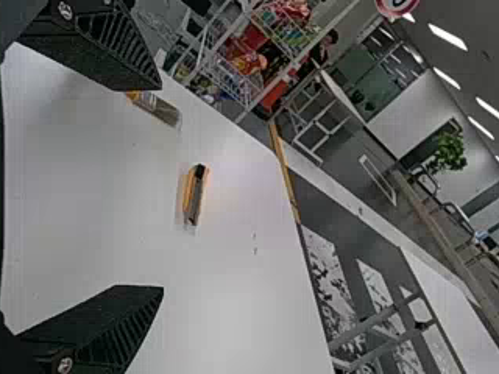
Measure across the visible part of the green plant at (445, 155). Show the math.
True size ≈ 77.1 cm
Edges: (442, 133), (448, 168)
Size in pixels = √((448 − 442)² + (168 − 133)²) = 36 px
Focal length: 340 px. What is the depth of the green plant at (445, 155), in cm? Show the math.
Distance = focal length × true size / size in pixels = 340 × 77.1 / 36 = 728.2 cm
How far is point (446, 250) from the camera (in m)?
6.281
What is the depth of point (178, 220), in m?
0.491
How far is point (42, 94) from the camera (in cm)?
45.6
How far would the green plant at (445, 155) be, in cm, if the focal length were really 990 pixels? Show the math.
Distance = focal length × true size / size in pixels = 990 × 77.1 / 36 = 2120.2 cm
